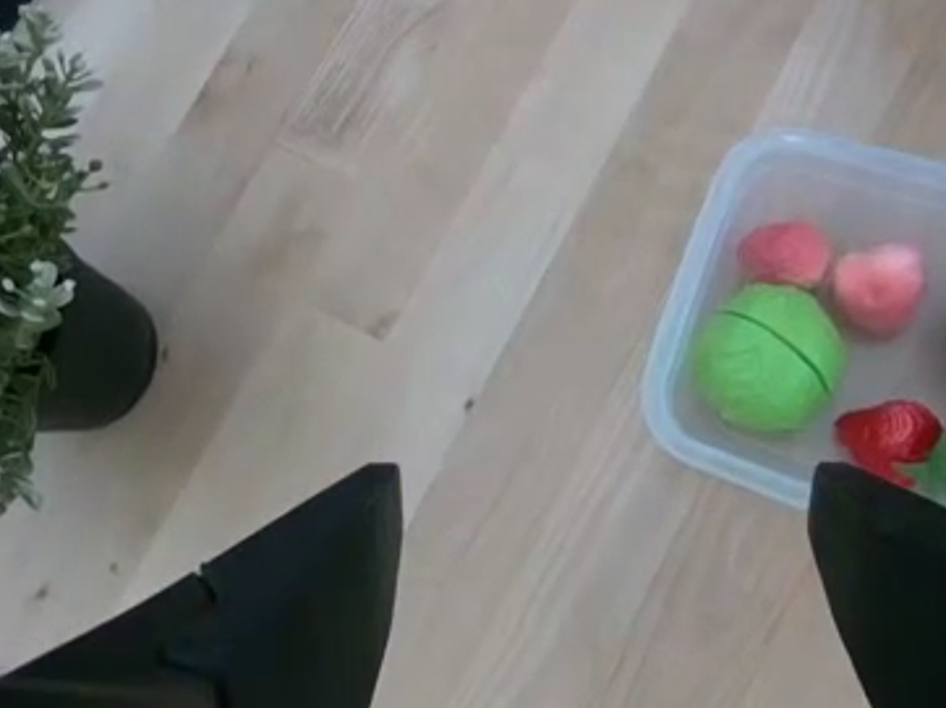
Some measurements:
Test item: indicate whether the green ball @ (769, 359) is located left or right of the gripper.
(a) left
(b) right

b

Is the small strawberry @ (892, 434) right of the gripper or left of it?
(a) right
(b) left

a

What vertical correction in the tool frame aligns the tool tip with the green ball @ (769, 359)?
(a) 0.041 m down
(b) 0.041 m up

a

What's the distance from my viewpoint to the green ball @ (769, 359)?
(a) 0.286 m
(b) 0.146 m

a

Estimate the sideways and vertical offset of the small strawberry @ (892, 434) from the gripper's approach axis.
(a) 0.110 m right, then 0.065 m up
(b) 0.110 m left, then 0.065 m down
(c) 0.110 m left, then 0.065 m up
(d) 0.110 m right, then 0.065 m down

d

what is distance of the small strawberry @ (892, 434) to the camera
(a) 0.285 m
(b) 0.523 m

a

